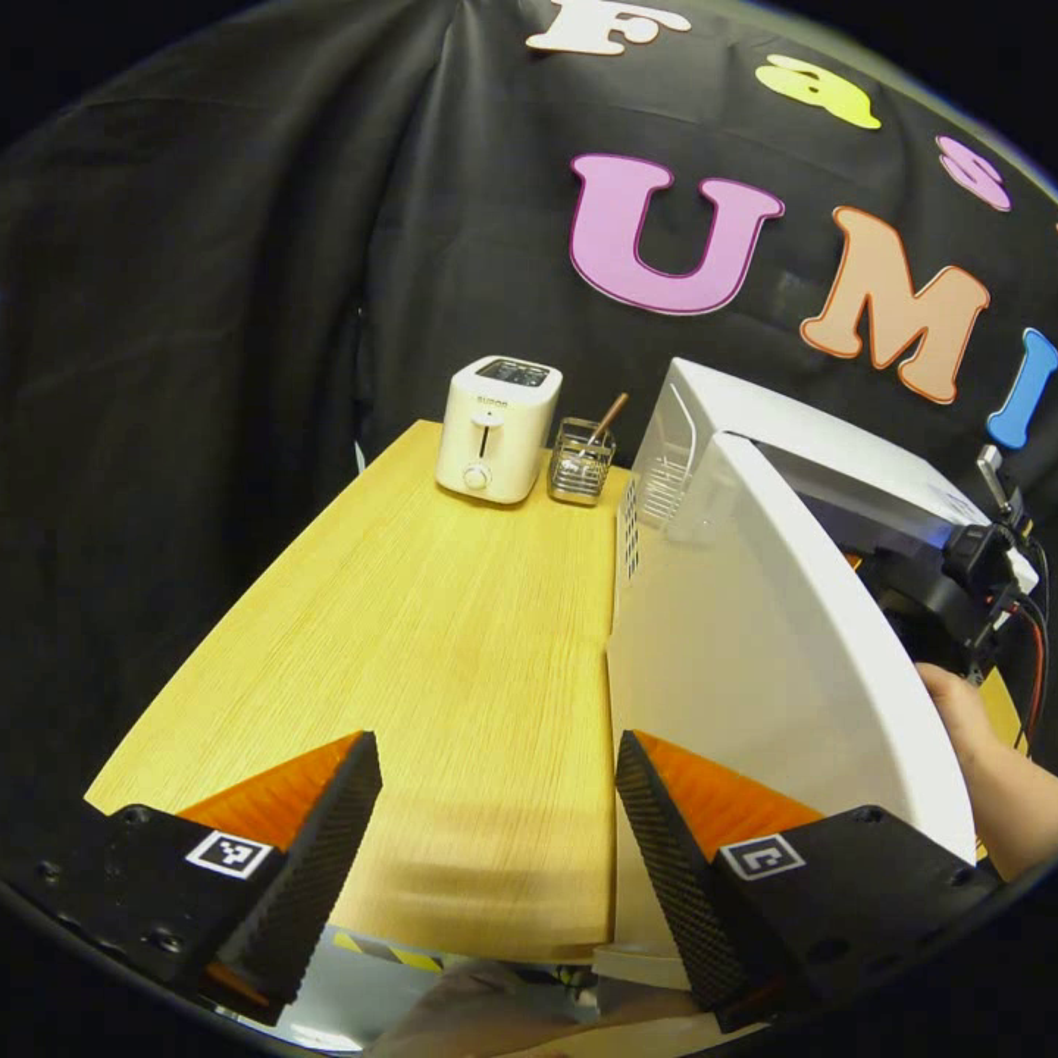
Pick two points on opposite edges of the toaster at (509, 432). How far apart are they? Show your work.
True size ≈ 12.3 cm
Endpoints: (444, 418), (546, 440)
Apparent size = √((546 - 444)² + (440 - 418)²) = 104 px
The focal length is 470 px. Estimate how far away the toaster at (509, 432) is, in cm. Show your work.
Depth = focal length × true size / apparent size = 470 × 12.3 / 104 = 55.6 cm
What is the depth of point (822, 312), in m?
0.518
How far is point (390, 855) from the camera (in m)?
0.219
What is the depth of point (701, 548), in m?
0.264
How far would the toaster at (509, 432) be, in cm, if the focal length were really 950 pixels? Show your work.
Depth = focal length × true size / apparent size = 950 × 12.3 / 104 = 112.4 cm
